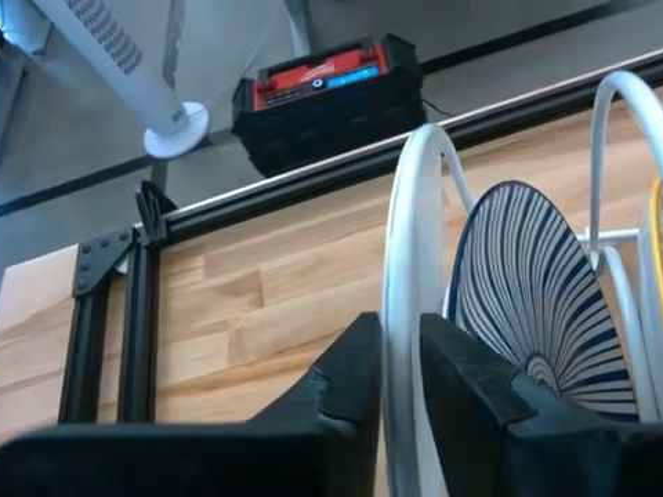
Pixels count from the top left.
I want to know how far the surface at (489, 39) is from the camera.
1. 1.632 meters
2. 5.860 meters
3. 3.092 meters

1

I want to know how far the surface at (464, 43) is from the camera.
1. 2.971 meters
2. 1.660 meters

2

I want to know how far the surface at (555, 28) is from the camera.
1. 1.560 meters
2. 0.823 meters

1

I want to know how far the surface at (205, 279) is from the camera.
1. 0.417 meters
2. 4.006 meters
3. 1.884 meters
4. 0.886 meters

1

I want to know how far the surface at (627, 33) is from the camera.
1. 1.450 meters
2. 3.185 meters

1

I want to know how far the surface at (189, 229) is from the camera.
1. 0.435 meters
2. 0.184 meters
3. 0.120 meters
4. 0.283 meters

1

